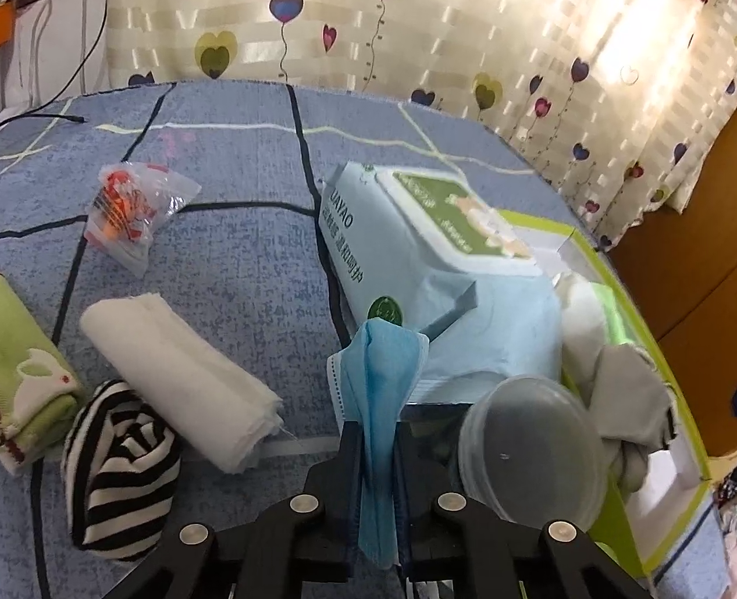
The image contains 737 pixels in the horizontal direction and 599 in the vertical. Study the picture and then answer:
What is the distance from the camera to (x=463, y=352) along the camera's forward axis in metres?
0.143

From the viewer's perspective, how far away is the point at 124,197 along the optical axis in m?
0.172

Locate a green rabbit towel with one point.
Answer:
(13, 359)

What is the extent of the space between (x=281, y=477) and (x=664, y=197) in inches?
42.39

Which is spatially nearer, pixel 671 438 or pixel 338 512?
pixel 338 512

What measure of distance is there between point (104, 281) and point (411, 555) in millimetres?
203

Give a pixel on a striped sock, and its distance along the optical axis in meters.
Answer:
(119, 475), 0.086 meters

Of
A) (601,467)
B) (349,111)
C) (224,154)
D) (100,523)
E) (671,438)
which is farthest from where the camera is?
(349,111)

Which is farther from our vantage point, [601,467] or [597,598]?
[601,467]

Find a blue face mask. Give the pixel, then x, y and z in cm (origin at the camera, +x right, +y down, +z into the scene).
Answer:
[382, 371], at (0.4, 2.2, 10.6)

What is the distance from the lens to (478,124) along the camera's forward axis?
534 millimetres

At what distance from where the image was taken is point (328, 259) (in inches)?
8.67

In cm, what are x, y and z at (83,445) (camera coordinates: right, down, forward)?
(-9.4, 4.4, 8.2)

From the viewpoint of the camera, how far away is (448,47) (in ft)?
1.583

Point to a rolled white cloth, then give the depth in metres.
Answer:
[181,371], 0.125 metres

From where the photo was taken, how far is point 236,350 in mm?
164

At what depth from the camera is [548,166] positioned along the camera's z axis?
0.790 metres

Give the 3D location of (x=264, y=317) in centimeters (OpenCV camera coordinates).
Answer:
(-5.4, 0.9, 18.0)

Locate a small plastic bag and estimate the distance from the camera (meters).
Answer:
(131,207), 0.175 meters

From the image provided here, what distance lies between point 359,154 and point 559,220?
241 mm

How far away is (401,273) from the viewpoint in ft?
0.532

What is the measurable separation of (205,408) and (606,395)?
8.18 inches
